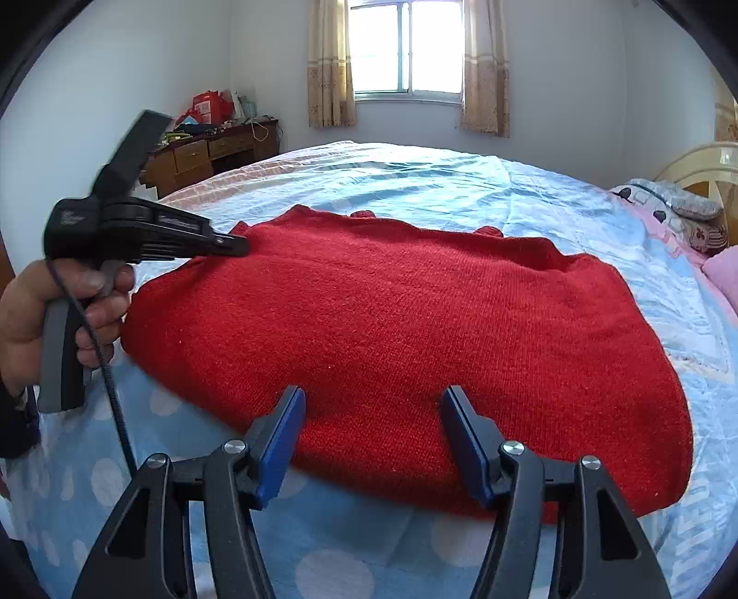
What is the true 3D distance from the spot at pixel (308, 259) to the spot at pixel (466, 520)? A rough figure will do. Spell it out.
Eight inches
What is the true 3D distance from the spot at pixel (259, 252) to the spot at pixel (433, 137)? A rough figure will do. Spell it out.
Seventy-eight inches
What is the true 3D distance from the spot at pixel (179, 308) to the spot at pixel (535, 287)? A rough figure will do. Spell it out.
Ten inches
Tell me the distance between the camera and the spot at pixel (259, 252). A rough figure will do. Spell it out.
Nine inches
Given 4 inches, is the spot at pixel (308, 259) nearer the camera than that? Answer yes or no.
No
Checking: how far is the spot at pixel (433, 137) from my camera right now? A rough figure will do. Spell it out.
Sixty-seven inches
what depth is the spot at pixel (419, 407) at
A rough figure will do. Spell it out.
Four inches
